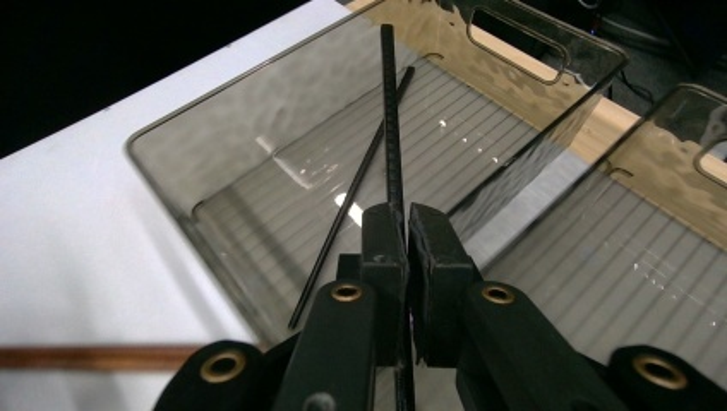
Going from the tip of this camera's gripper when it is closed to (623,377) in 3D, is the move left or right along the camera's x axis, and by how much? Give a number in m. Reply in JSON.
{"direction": "right", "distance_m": 0.029}

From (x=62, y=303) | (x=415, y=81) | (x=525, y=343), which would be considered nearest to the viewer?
(x=525, y=343)

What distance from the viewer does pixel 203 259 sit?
170 millimetres

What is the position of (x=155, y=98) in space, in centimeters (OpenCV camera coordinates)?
(-18.8, -9.8, 33.5)

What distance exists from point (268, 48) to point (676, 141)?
13.21 inches

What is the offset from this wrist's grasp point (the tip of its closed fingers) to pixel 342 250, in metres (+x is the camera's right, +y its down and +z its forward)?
(-0.022, 0.020, 0.130)

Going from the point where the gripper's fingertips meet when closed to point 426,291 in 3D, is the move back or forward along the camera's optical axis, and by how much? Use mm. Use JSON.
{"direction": "back", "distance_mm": 35}

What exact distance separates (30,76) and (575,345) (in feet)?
1.569

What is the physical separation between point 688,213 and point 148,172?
1.089 ft

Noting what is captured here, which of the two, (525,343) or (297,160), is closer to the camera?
(525,343)

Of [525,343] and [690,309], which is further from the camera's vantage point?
[690,309]

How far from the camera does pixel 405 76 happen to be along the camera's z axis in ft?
1.056

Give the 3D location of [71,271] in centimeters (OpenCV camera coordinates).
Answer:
(-19.7, 4.4, 25.0)

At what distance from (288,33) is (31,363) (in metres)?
0.332

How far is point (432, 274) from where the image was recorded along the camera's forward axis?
7.4 centimetres

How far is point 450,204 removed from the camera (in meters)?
0.256

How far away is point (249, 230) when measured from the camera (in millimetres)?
258

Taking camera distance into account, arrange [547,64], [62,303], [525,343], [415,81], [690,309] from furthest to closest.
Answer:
[415,81] → [547,64] → [62,303] → [690,309] → [525,343]

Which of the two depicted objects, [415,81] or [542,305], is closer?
[542,305]

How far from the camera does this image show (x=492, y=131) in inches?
11.37

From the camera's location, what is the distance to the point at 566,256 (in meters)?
0.235

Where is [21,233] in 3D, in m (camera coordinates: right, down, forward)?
(-0.247, 0.019, 0.267)

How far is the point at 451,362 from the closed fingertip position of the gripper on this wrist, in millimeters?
43

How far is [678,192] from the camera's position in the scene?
24.1cm

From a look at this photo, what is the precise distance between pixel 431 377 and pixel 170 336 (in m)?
0.156

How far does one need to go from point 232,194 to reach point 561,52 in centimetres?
25.1

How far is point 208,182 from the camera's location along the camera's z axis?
0.265m
